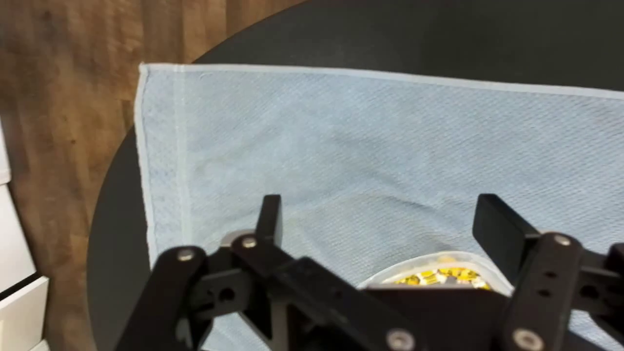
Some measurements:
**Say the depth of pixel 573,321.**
The range from the camera to pixel 573,321 is 37 cm.

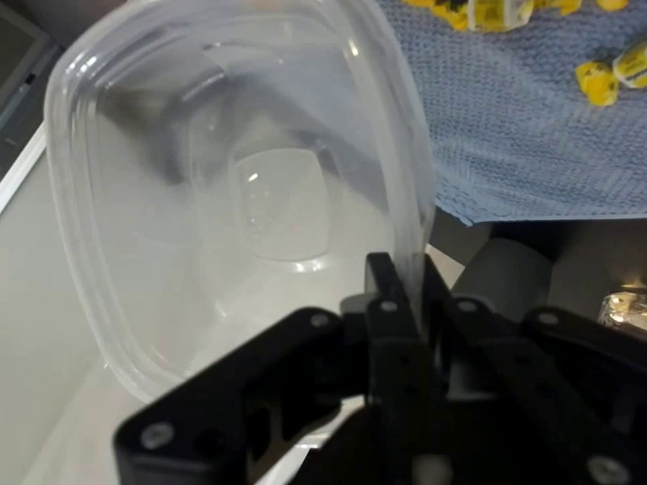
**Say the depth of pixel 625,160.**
The range from the camera to pixel 625,160 is 26 cm.

